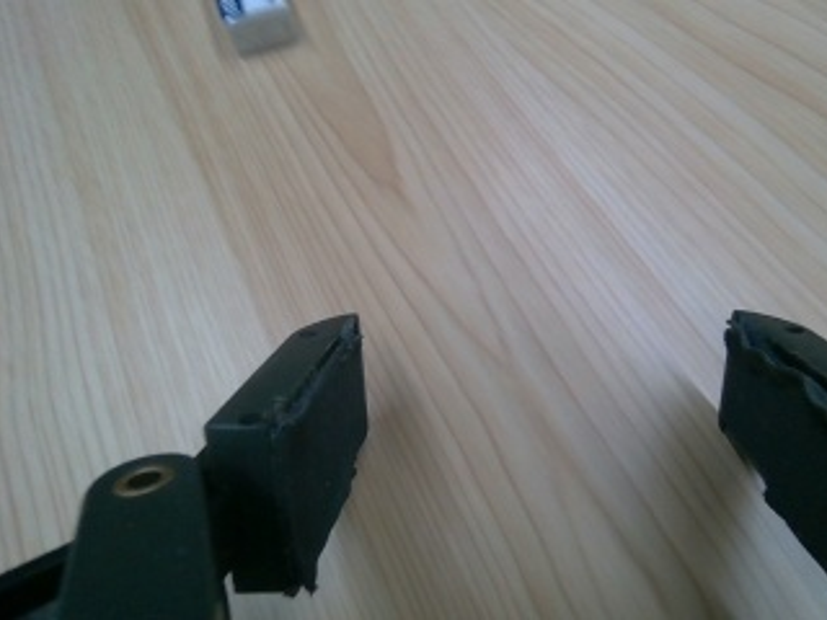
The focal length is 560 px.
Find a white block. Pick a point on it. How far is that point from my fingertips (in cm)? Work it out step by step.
Where the fingertips would meet: pixel (541, 353), depth ≈ 11.2 cm
White block: pixel (254, 24), depth ≈ 15.9 cm
Forward = object depth - fingertip depth = 15.9 - 11.2 = 4.7 cm
Right of the fingertips ≈ -7.8 cm
Down from the fingertips ≈ -9.0 cm
Straight-line distance = sqrt(forward^2 + right^2 + down^2) = sqrt(4.7^2 + (-7.8)^2 + (-9.0)^2) = 12.8 cm
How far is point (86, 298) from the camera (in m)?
0.117
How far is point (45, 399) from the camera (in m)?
0.106
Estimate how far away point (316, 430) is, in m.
0.071
